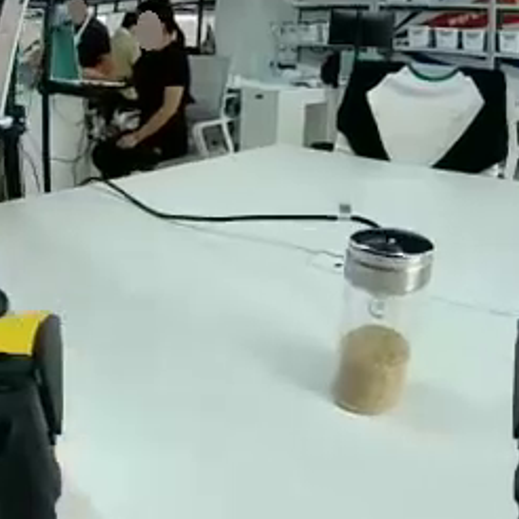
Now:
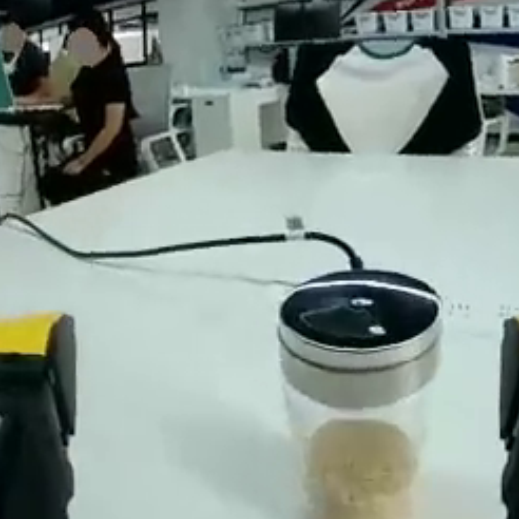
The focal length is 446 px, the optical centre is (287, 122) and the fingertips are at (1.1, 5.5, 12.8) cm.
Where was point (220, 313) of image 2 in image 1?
[277, 269]
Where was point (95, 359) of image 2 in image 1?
[174, 291]
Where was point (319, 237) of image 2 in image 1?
[362, 220]
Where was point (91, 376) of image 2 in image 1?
[169, 302]
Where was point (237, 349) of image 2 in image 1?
[288, 293]
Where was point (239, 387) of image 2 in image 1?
[287, 316]
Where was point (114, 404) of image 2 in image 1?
[189, 317]
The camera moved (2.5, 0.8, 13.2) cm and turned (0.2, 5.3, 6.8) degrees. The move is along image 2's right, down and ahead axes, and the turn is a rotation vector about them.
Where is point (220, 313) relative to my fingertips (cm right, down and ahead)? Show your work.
Same point in image 1: (277, 269)
Lens distortion: too large to triangulate
Estimated depth ≈ 35.0 cm
Right of the camera ≈ -5.7 cm
Down from the camera ≈ 16.2 cm
From the fingertips = (right, down, depth) − fingertips = (-5.7, 16.2, 35.0) − (1.1, 5.5, 12.8) = (-6.8, 10.7, 22.2) cm
If I closed now, would that point be between the fingertips? no
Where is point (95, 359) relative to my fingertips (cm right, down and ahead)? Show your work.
Same point in image 1: (174, 291)
Lens distortion: too large to triangulate
Estimated depth ≈ 27.5 cm
Right of the camera ≈ -14.2 cm
Down from the camera ≈ 17.7 cm
From the fingertips = (right, down, depth) − fingertips = (-14.2, 17.7, 27.5) − (1.1, 5.5, 12.8) = (-15.3, 12.2, 14.7) cm
If I closed now, would that point be between the fingertips? no
